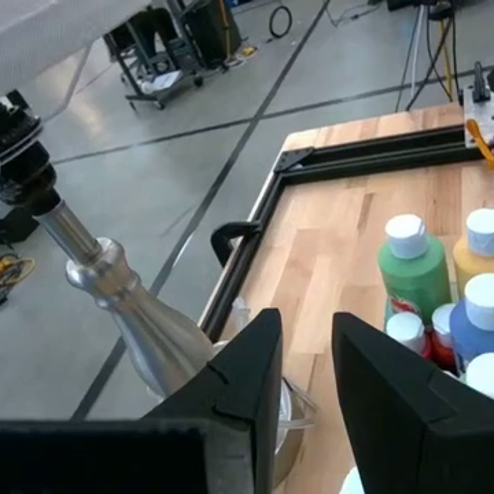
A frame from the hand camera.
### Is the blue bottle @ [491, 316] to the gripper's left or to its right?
right

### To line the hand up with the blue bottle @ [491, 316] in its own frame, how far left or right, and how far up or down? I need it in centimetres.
11.9 cm right, then 6.7 cm down

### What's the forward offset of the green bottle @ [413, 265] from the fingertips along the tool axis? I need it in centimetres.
20.9 cm

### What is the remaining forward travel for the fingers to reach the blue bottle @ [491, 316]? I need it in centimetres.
13.1 cm

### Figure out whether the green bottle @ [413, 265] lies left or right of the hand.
right

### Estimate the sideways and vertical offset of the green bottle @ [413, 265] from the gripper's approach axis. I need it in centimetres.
9.8 cm right, then 6.7 cm down

